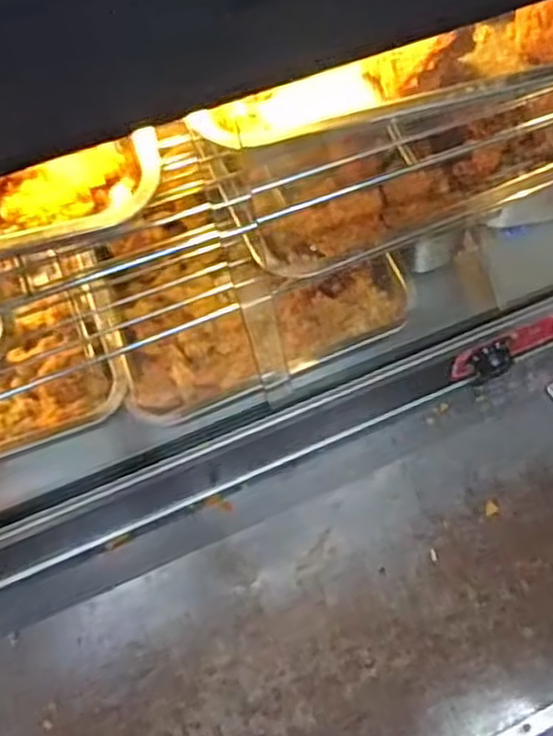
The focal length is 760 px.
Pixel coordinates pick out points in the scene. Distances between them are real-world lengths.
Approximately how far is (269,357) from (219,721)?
1.134ft

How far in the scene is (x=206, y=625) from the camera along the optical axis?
0.781m

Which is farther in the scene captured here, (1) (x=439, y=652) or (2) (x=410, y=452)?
(2) (x=410, y=452)

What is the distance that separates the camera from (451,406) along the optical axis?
85.0cm

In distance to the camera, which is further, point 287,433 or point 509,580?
point 287,433

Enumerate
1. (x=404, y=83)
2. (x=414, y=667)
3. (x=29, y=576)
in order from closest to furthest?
(x=404, y=83)
(x=414, y=667)
(x=29, y=576)

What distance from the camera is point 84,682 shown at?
0.777 meters

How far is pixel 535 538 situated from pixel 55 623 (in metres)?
0.494

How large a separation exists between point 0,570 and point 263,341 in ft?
1.096

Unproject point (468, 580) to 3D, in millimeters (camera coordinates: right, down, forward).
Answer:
(197, 217, 759)

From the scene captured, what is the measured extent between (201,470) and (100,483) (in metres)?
0.100

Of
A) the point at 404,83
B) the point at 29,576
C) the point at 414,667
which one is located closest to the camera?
the point at 404,83

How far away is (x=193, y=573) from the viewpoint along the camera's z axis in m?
0.807

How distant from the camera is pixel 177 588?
80.4 cm

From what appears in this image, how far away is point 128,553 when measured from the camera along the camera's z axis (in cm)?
82.8

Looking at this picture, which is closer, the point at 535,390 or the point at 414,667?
the point at 414,667

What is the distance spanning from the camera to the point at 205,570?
2.644 ft

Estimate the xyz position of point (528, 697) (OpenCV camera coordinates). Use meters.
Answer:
(0.243, 0.318, 0.713)

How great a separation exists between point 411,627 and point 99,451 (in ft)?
1.174

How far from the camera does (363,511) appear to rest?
811 mm

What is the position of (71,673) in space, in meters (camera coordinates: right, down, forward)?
(-0.194, 0.297, 0.783)

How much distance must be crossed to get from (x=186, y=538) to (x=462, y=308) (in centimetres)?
38.8

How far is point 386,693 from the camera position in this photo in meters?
0.733
